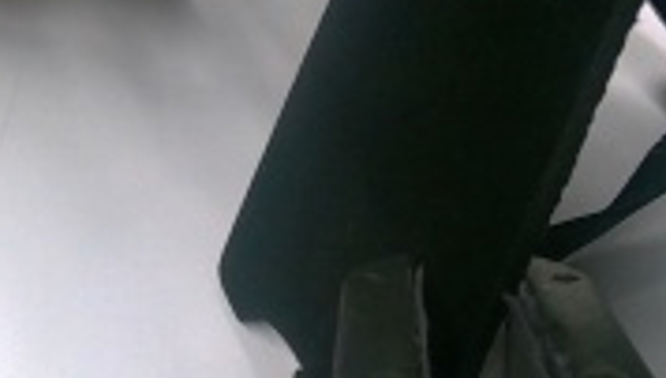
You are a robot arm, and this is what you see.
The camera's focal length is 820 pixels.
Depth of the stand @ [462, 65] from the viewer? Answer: 3.6 in
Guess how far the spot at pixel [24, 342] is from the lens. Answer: 6.3 in
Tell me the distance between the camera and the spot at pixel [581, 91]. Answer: 3.1 in
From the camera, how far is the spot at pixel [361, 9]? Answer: 4.5 in
